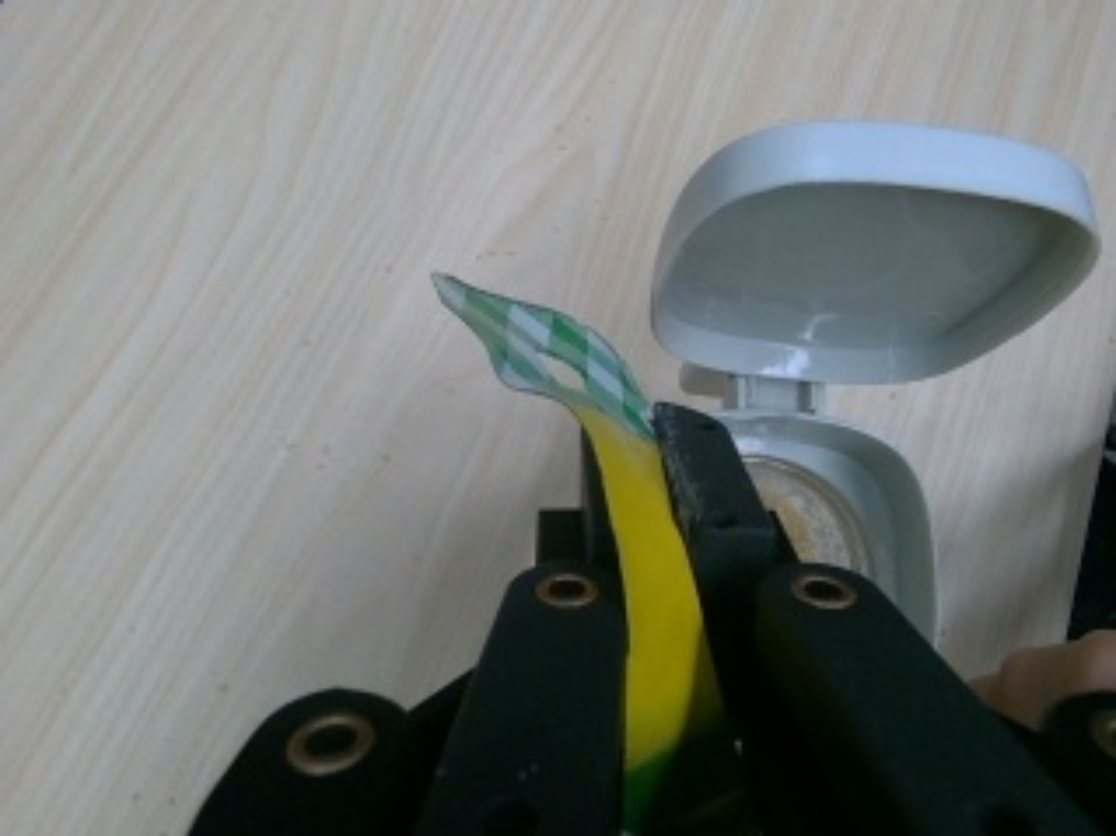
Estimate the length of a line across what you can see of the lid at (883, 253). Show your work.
Real span ≈ 7.2 cm
Opposite edges: (662, 253), (1093, 253)
Apparent span = 1093 - 662 = 431 px
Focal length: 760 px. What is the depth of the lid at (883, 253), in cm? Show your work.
Distance = focal length × real span / apparent span = 760 × 7.2 / 431 = 12.7 cm
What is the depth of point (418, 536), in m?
0.272
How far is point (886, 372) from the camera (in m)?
0.181
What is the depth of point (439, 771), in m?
0.051
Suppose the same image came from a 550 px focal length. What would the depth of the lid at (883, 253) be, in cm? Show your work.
Distance = focal length × real span / apparent span = 550 × 7.2 / 431 = 9.2 cm
